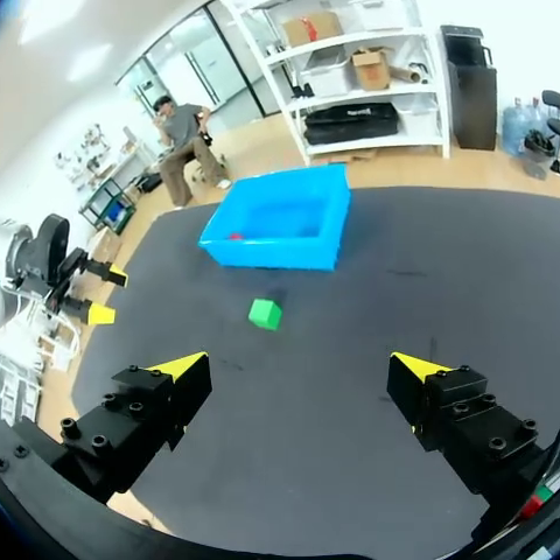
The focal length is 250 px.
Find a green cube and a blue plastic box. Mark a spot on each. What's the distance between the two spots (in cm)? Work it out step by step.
Green cube: pixel (265, 315), depth ≈ 31.6 cm
Blue plastic box: pixel (280, 221), depth ≈ 45.5 cm
Gap across the image ≈ 15.2 cm
Depth gap = 45.5 - 31.6 = 13.9 cm
Straight-line distance = √(gap across the image² + depth gap²) = √(15.2² + 13.9²) = 20.6 cm
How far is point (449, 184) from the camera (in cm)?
128.2
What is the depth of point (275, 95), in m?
1.404
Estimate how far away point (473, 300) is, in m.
0.255
